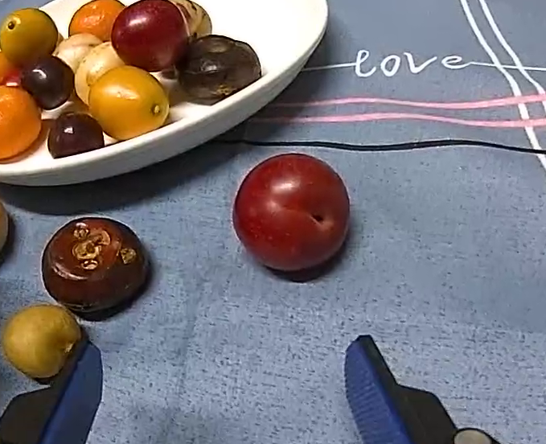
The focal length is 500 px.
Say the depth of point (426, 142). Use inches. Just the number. 8.5
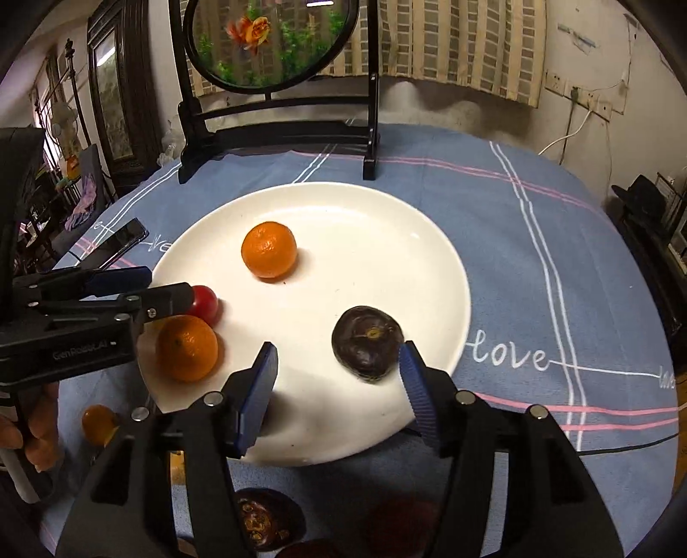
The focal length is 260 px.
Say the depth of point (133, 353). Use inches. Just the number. 3.3
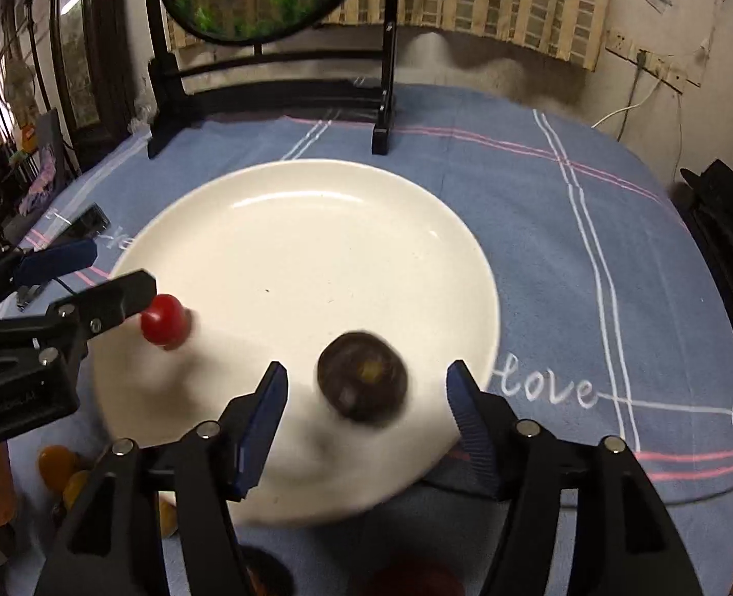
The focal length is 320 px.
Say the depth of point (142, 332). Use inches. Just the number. 6.2
